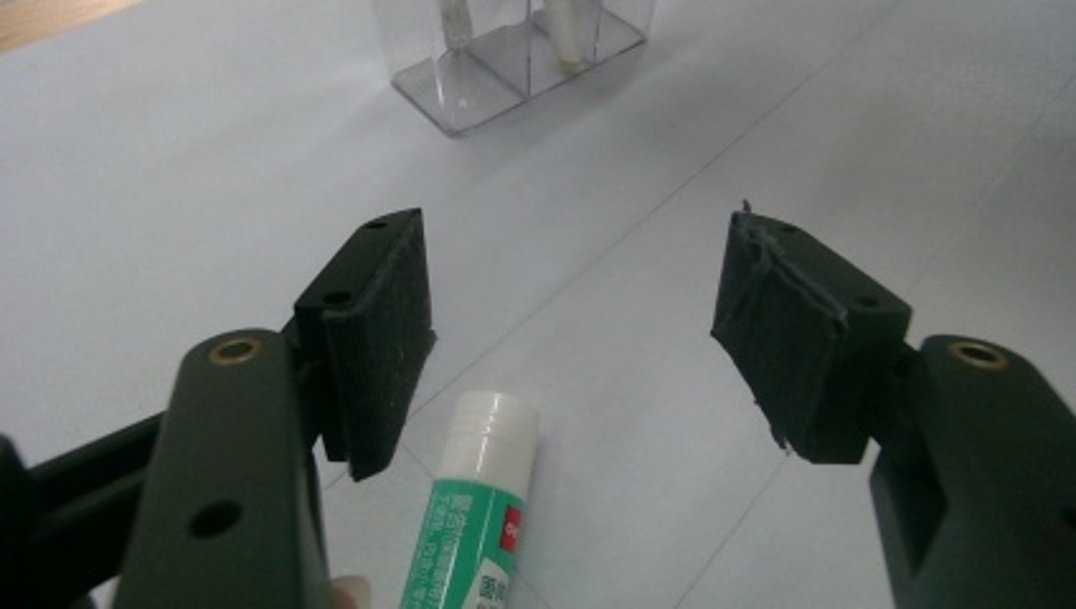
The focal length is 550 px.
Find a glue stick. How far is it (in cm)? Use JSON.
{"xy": [473, 523], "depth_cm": 13.4}
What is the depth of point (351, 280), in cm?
8.3
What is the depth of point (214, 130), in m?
0.246
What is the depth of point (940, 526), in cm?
6.0
